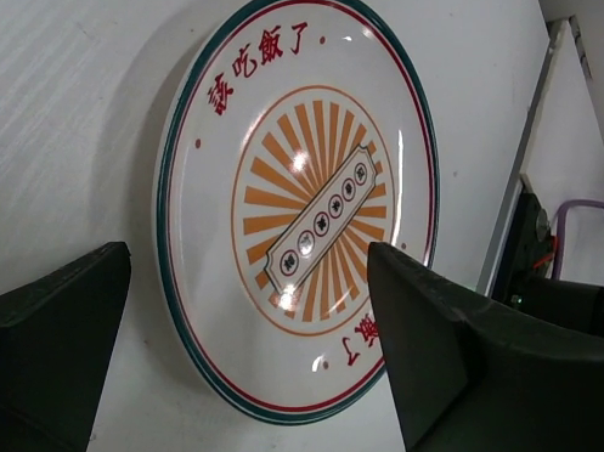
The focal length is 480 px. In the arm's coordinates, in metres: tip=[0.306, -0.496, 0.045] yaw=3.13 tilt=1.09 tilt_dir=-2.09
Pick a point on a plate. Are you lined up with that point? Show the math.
Plate: at (298, 159)
Where the gripper would land if lowered straight down: (210, 247)
Error right in the picture ≈ 0.046 m
Error up in the picture ≈ 0.033 m
Picture right, in the arm's axes = (cos(yaw), sin(yaw)) = (cos(3.13), sin(3.13)) = (-1.000, 0.012)
Picture up, in the arm's axes = (-sin(yaw), cos(yaw)) = (-0.012, -1.000)
Move = error right × picture right + error up × picture up = 0.046 × (-1.000, 0.012) + 0.033 × (-0.012, -1.000) = (-0.046, -0.032) m
New position = tip + move = (0.306, -0.496) + (-0.046, -0.032) = (0.260, -0.528) m
Length of the move = √((-0.046)² + (-0.032)²) = 0.056 m
Lined up (within 0.02 m)? 0.056 ≥ 0.02, so no
